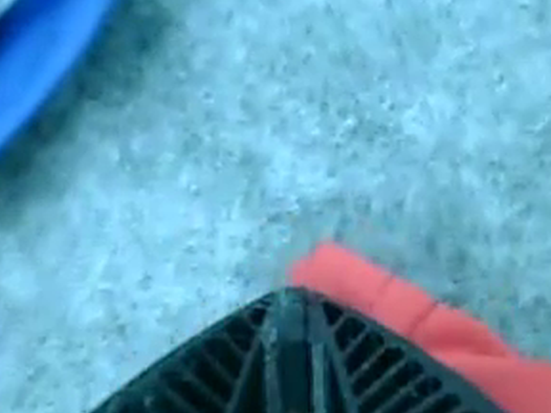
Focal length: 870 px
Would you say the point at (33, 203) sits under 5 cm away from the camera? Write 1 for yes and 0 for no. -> 0
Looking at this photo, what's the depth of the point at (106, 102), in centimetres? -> 12.3
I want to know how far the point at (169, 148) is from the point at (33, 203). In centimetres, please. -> 2.1
